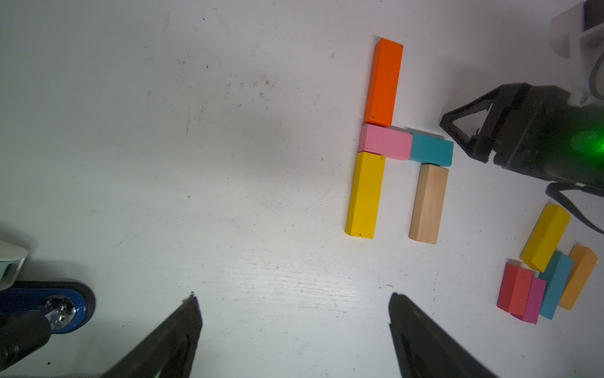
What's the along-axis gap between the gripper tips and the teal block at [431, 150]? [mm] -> about 178 millimetres
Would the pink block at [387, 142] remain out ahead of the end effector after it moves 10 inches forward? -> no
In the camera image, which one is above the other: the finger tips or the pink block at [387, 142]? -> the pink block at [387, 142]
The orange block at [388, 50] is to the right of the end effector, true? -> yes
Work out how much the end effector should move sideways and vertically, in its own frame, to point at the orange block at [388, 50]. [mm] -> right: 100 millimetres; up: 108 millimetres
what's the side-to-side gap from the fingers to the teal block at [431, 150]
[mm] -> right: 155 millimetres
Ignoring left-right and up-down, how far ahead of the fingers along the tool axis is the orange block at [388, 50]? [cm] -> about 21.2 centimetres
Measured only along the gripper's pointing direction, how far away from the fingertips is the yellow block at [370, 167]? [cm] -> about 15.5 centimetres
